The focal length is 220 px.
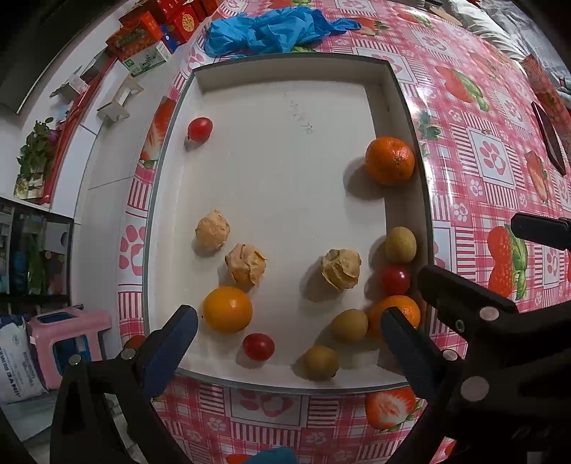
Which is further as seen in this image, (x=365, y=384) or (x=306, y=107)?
(x=306, y=107)

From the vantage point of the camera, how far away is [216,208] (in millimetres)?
179

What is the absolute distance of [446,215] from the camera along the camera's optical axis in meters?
0.162

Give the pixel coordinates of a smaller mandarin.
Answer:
(408, 308)

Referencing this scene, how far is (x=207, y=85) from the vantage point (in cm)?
19.4

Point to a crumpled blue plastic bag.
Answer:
(271, 30)

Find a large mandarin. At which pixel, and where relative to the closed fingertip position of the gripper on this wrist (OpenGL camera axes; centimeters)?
[389, 160], offset (7.3, 9.4, -0.7)

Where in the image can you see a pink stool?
(67, 338)

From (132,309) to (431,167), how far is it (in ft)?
1.007

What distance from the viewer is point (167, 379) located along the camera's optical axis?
68mm

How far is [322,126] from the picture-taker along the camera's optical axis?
18.0 centimetres

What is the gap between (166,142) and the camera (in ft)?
0.531

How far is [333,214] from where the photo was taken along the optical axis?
16.9 centimetres

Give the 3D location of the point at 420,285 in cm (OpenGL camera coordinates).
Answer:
(6.2, -1.9, -8.8)

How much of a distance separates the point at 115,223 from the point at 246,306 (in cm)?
108.3

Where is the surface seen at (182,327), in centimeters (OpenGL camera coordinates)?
(-4.9, -3.9, -8.9)

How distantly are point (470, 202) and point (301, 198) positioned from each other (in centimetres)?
17.1

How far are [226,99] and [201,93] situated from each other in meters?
0.039

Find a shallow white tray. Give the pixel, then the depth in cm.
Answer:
[285, 71], 18.3 cm

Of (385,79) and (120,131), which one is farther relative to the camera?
(120,131)

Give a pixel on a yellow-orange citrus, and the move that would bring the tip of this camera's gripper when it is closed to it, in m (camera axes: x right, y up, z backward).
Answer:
(227,309), offset (-0.040, -0.009, -0.009)

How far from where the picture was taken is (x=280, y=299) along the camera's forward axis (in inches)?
6.47
